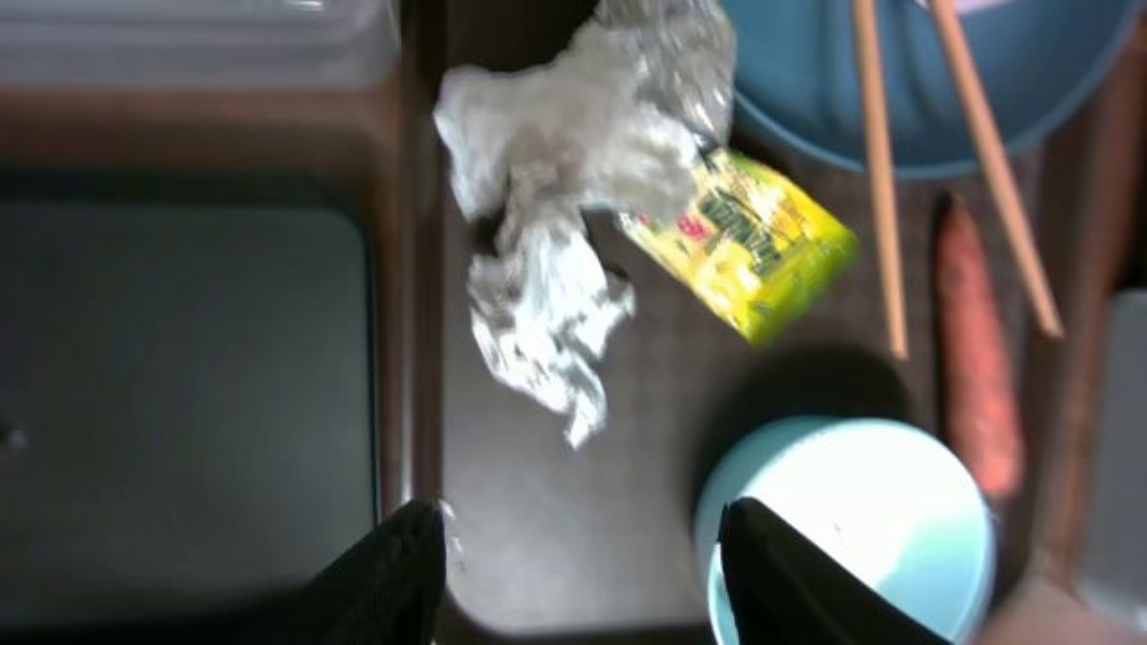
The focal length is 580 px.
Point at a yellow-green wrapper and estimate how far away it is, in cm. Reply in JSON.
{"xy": [744, 242], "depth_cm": 21.7}
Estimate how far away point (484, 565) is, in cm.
24.3
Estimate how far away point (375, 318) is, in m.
0.223
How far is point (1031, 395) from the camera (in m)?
0.277
